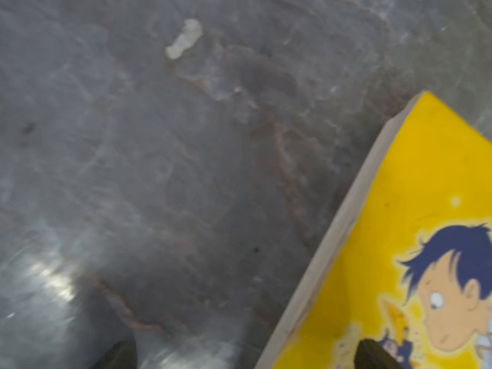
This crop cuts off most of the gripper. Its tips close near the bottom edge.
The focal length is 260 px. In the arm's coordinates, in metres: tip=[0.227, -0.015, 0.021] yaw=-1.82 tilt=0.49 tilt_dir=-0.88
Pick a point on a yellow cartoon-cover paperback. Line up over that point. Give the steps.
Yellow cartoon-cover paperback: at (445, 230)
Going straight down, the gripper lands at: (226, 336)
Error right in the image ~ 0.090 m
Error up in the image ~ 0.041 m
Image right, in the arm's axes = (cos(yaw), sin(yaw)) = (cos(-1.82), sin(-1.82)) = (-0.247, -0.969)
Image up, in the arm's axes = (-sin(yaw), cos(yaw)) = (0.969, -0.247)
Move = error right * image right + error up * image up = 0.090 * (-0.247, -0.969) + 0.041 * (0.969, -0.247) = (0.017, -0.097) m
New position = tip + move = (0.227, -0.015) + (0.017, -0.097) = (0.244, -0.112) m
Length of the move = sqrt(0.017**2 + (-0.097)**2) = 0.098 m
Already lined up (within 0.02 m)? 0.098 >= 0.02, so no
